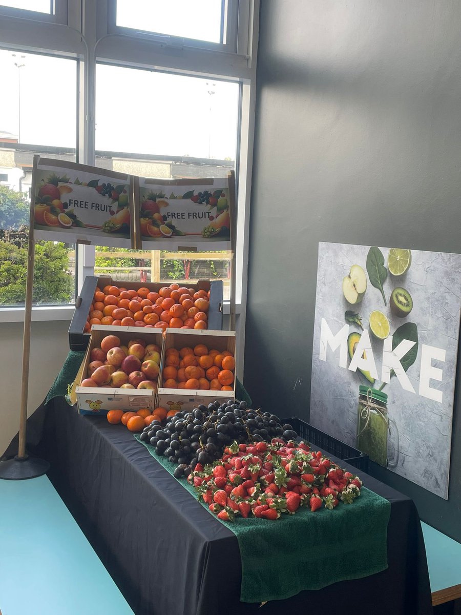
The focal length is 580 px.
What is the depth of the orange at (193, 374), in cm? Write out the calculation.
Opposite edges: (184, 373), (201, 373)
True size ≈ 7.6 cm
Apparent size = 201 − 184 = 17 px
Depth = focal length × true size / apparent size = 580 × 7.6 / 17 = 259.3 cm
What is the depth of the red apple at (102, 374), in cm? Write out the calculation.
Opposite edges: (101, 365), (101, 386)
True size ≈ 9.0 cm
Apparent size = 386 − 365 = 21 px
Depth = focal length × true size / apparent size = 580 × 9.0 / 21 = 248.6 cm
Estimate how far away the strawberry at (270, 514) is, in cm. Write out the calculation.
Opposite edges: (261, 514), (280, 514)
True size ≈ 5.2 cm
Apparent size = 280 − 261 = 19 px
Depth = focal length × true size / apparent size = 580 × 5.2 / 19 = 158.7 cm
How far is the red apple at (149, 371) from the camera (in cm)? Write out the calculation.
Opposite edges: (150, 359), (150, 380)
True size ≈ 8.9 cm
Apparent size = 380 − 359 = 21 px
Depth = focal length × true size / apparent size = 580 × 8.9 / 21 = 245.8 cm
